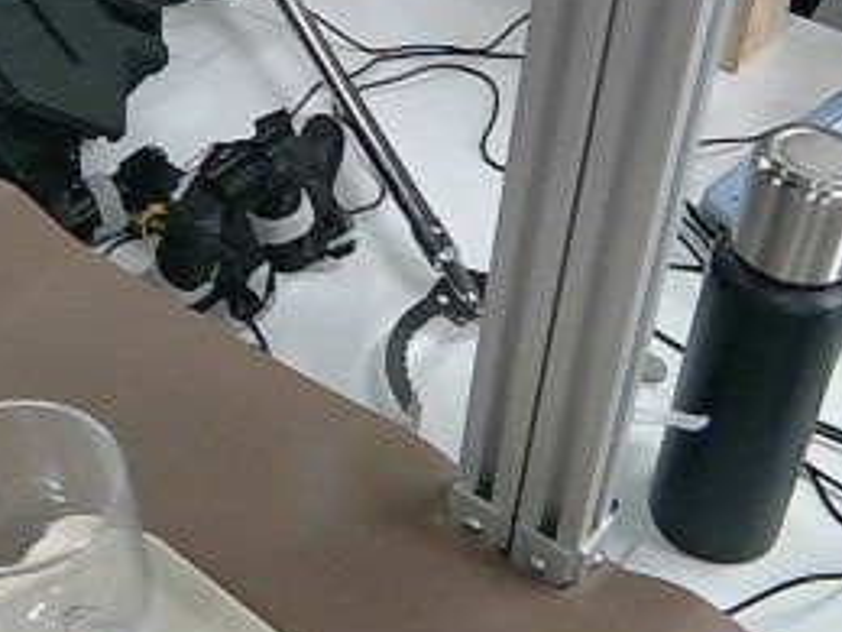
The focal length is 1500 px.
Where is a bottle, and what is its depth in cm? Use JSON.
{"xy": [782, 273], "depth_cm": 69.6}
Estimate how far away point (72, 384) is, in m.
0.73
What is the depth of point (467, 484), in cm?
65.5
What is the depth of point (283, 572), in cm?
64.4
